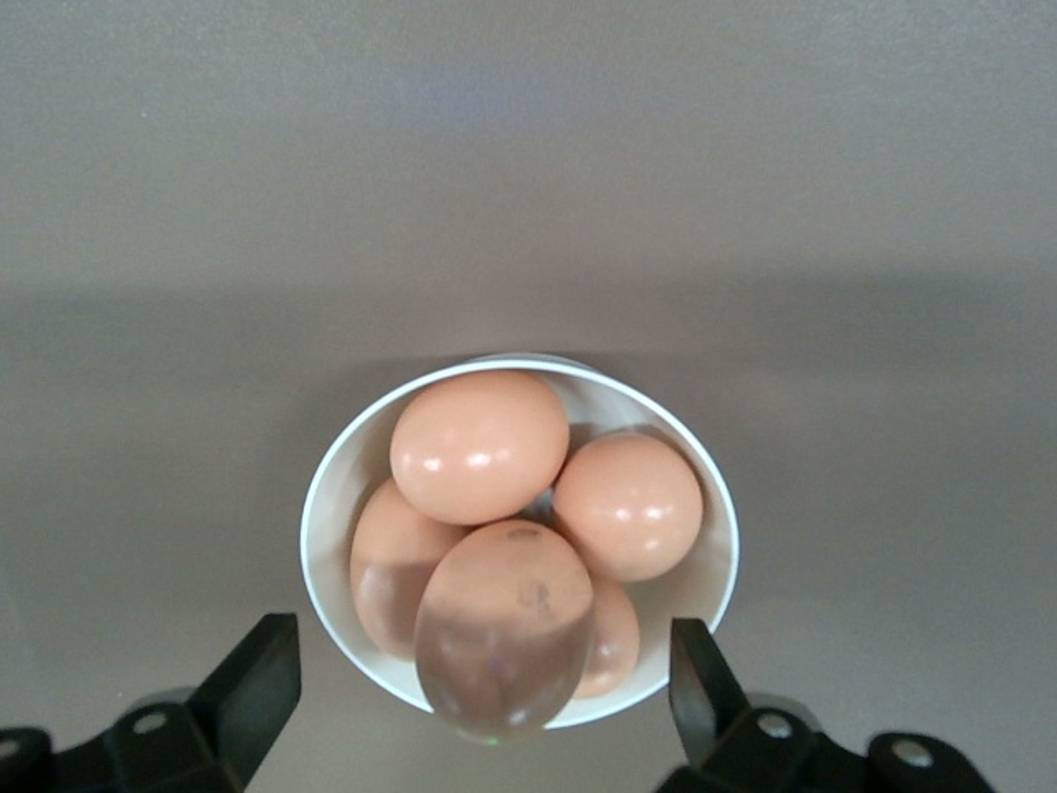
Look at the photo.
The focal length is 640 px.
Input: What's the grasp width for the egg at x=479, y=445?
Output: Roughly 0.047 m.
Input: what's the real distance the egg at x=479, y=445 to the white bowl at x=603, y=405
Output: Roughly 0.044 m.
